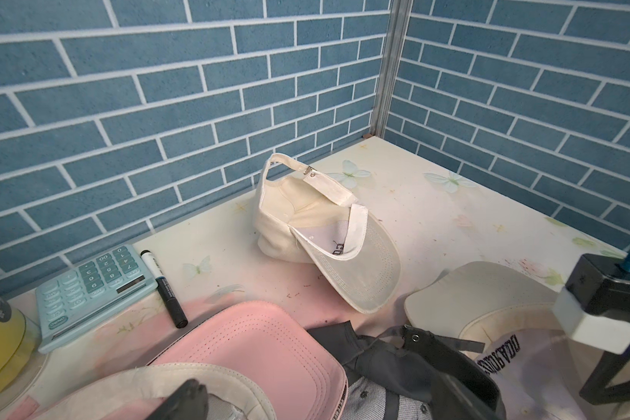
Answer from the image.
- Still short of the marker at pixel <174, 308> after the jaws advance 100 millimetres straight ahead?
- yes
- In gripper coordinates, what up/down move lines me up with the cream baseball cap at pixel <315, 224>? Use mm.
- It's 103 millimetres down.
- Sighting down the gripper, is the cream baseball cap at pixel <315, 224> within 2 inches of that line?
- no
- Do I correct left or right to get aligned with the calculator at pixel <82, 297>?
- Should be left.
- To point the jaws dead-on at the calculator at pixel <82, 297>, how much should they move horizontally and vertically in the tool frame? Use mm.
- It's 295 millimetres left and 122 millimetres down.
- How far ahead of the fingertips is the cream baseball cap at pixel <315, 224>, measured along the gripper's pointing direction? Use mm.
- Approx. 355 millimetres.
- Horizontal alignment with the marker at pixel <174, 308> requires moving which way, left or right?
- Should be left.
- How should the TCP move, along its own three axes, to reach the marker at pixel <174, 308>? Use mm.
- Go 184 millimetres left, 140 millimetres down and 193 millimetres forward.
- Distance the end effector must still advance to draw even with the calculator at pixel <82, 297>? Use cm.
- 19.3 centimetres from the fingertips.
